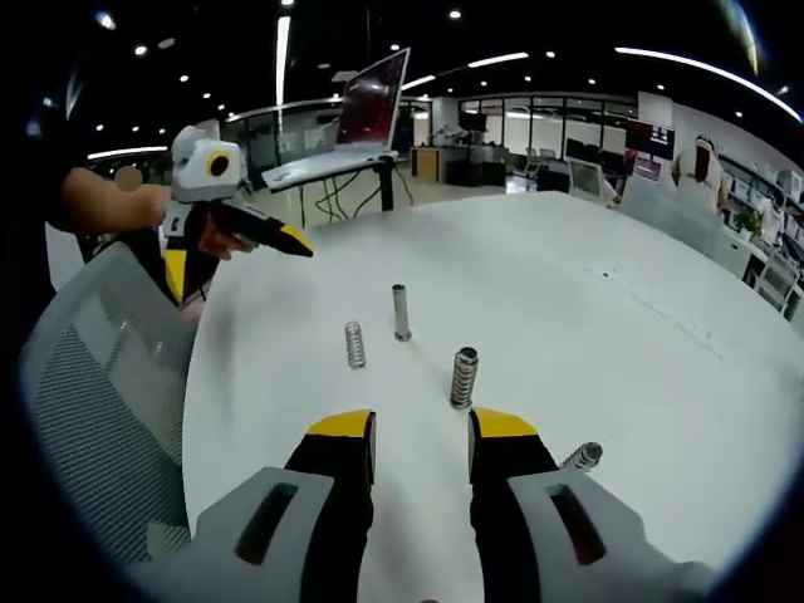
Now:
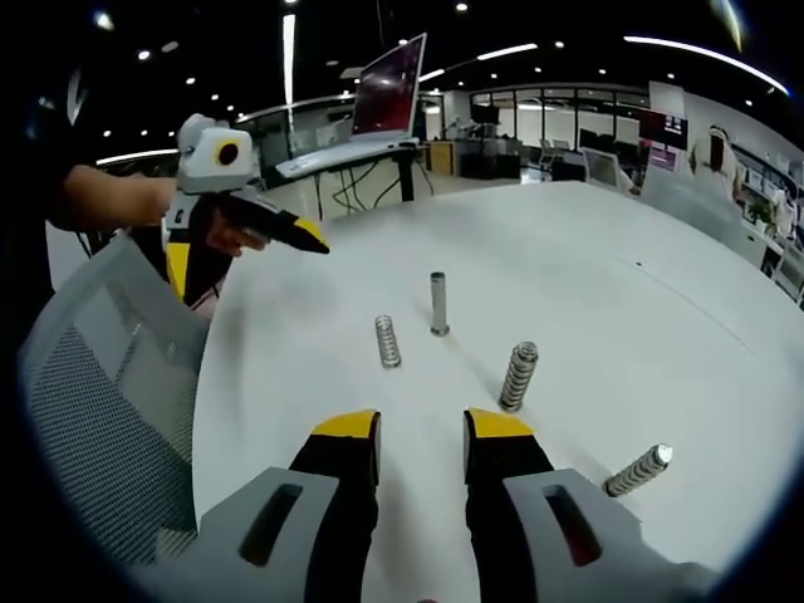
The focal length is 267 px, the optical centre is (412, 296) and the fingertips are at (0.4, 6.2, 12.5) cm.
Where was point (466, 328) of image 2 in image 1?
[429, 333]
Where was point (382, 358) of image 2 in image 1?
[349, 360]
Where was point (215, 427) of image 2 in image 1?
[205, 428]
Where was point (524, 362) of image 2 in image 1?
[466, 365]
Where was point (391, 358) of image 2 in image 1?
[357, 360]
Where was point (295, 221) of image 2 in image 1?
[281, 227]
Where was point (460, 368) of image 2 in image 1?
[420, 371]
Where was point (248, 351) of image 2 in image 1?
[236, 353]
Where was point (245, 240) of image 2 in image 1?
[235, 244]
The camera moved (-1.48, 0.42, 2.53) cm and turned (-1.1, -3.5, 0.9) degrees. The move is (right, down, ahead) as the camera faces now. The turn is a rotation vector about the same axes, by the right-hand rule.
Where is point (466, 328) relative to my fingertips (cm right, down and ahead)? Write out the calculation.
In image 1: (429, 333)
Lens distortion: small
Corrected for the turn = (429, 333) rotated by (1.1, 3.5, -0.9) degrees = (446, 328)
Parallax in x = 446 - 466 = -20 px
Pixels from centre = 446 - 412 = 34 px
Depth = (focal length * move right - pixels from centre * move ahead) / parallax = (267 * (-1.48) - 34 * 2.53) / (-20) = (-395.16 - 86.02) / (-20) = -481.18 / (-20) = 24.1 cm
Right of the camera = (x - centre x) * depth / focal length = (466 - 412) * 24.1 / 267 = 4.9 cm
Down from the camera = (y - centre y) * depth / focal length = (328 - 296) * 24.1 / 267 = 2.9 cm
Offset = (right, down, depth) - fingertips = (4.9, 2.9, 24.1) - (0.4, 6.2, 12.5) = (4.5, -3.3, 11.6) cm
Is that point where the fingertips would close? no
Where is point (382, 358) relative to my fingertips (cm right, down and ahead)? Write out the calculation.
In image 1: (349, 360)
Lens distortion: too large to triangulate
Depth by eye: about 21.1 cm
Right of the camera: about -2.5 cm
Down from the camera: about 5.0 cm
Offset = (right, down, depth) - fingertips = (-2.5, 5.0, 21.1) - (0.4, 6.2, 12.5) = (-2.9, -1.2, 8.6) cm
Is that point where the fingertips would close? no
